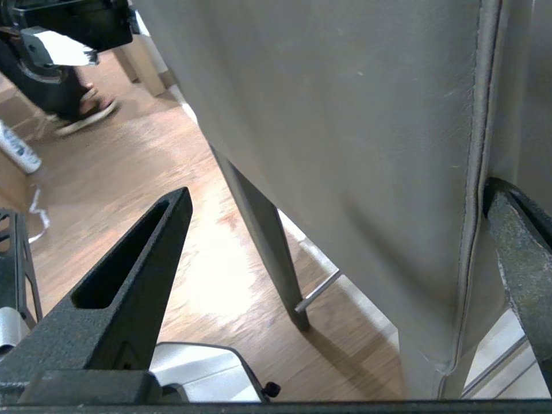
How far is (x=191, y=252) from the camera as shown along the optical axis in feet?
3.706

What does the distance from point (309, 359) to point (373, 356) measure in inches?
5.17

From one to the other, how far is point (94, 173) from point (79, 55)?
57.59 inches

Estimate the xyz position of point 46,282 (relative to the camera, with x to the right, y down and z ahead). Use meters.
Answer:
(-0.785, 0.261, 1.330)

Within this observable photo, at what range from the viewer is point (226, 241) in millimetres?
1079

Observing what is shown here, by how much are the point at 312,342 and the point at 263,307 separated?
0.154 m

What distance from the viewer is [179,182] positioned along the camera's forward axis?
1.416 meters

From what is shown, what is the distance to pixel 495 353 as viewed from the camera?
2.214 feet

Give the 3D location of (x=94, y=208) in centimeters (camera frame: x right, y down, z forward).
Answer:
(-72.2, 0.6, 153.4)

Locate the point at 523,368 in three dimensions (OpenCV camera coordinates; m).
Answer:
(0.455, 0.297, 0.639)

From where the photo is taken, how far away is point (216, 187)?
1294mm

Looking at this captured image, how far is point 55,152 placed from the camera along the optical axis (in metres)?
2.095

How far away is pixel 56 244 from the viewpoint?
1468mm

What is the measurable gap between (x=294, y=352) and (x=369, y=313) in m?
0.181

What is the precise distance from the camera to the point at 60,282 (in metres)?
1.300

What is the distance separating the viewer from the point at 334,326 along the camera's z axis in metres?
0.791

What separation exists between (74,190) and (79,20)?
147.1 cm

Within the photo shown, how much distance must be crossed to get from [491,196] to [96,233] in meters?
1.494
